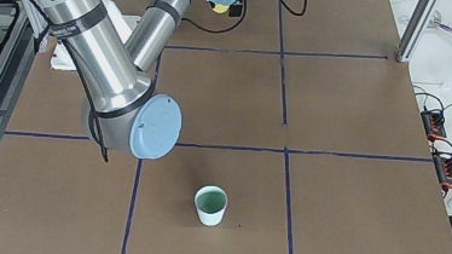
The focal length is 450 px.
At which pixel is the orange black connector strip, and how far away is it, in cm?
(447, 166), 128.4 cm
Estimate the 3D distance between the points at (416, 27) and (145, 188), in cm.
92.4
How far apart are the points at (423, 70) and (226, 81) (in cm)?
72.4
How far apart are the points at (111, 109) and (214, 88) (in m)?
0.659
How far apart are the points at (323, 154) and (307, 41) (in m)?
0.465
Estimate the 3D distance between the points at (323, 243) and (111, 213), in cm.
52.7
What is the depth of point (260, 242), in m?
1.080
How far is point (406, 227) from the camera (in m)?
1.103
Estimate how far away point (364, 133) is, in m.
1.273
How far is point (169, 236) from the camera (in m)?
1.087
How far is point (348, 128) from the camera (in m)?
1.284
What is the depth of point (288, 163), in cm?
121.6
